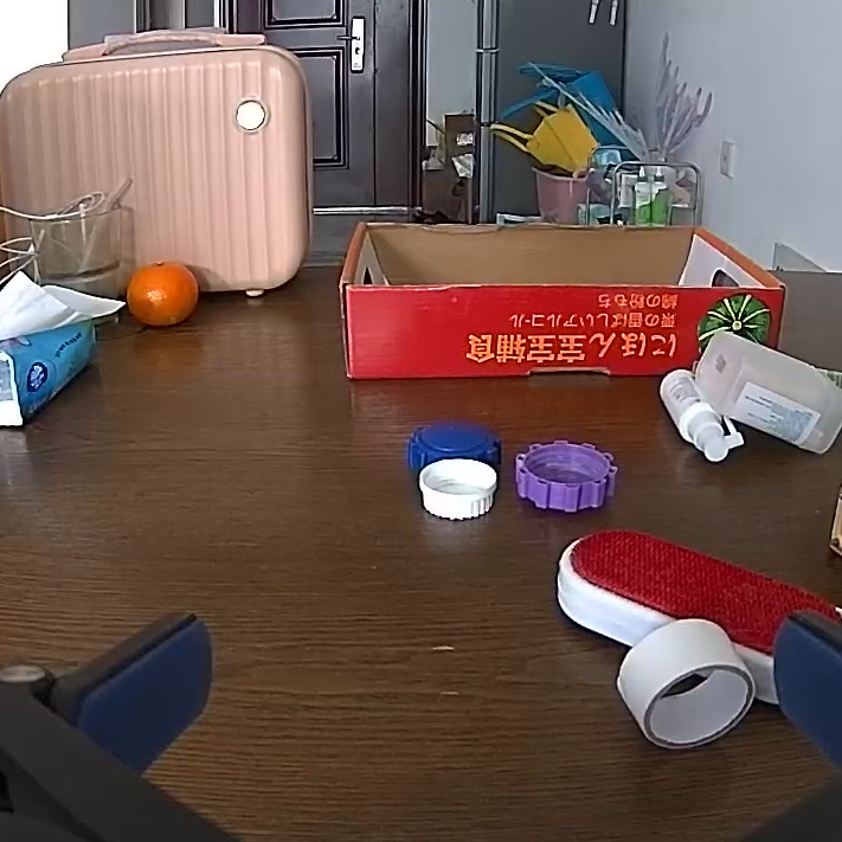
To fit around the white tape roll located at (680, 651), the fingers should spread 4 centimeters.
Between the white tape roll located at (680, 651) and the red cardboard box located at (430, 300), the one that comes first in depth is the white tape roll.
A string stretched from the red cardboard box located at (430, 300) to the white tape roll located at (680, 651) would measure 37 centimeters.
